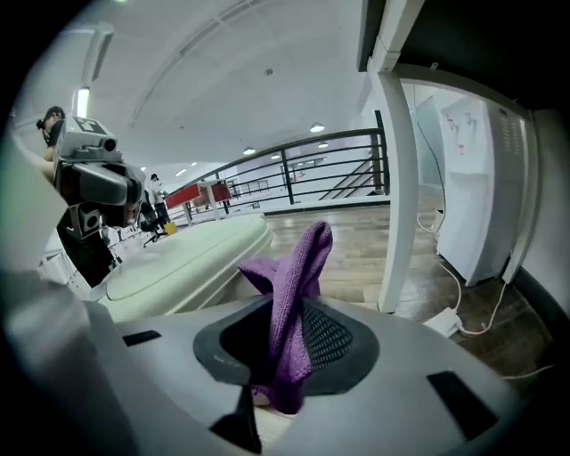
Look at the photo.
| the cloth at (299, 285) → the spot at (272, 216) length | 1.94 m |
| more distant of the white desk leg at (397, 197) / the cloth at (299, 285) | The white desk leg |
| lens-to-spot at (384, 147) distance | 1.40 m |
